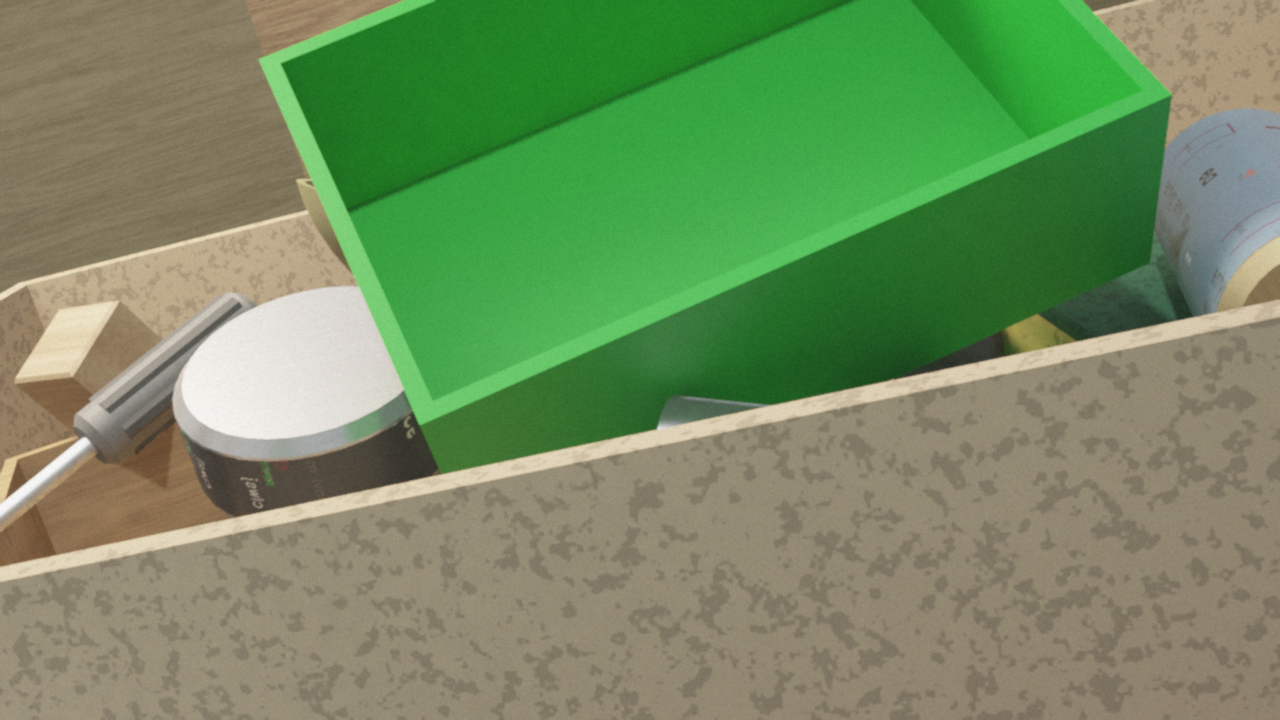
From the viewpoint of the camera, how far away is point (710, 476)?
34.3 centimetres

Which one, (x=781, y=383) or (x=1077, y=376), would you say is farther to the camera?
(x=781, y=383)

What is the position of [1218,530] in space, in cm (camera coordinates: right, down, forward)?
(11.1, 3.3, 33.0)

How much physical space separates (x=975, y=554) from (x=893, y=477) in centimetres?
2.3

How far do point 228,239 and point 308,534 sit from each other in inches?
16.99

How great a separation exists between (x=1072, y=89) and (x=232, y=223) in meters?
3.29

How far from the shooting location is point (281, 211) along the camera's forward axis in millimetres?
3608

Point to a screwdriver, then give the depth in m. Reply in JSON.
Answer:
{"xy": [129, 405], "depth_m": 0.596}

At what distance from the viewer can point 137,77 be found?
11.445 feet

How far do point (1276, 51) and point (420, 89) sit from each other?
1.181ft

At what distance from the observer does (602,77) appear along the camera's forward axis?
0.53m

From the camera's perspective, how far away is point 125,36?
346.6 centimetres

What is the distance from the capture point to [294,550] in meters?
0.36

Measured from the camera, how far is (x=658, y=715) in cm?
36.3

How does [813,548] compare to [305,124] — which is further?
[305,124]

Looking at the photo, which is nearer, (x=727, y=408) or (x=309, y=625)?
(x=309, y=625)

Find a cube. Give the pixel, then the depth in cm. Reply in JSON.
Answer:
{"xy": [83, 356], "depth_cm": 65.1}

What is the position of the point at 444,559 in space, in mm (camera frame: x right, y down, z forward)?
(-41, 42, 359)

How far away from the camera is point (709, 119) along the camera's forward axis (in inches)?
20.55
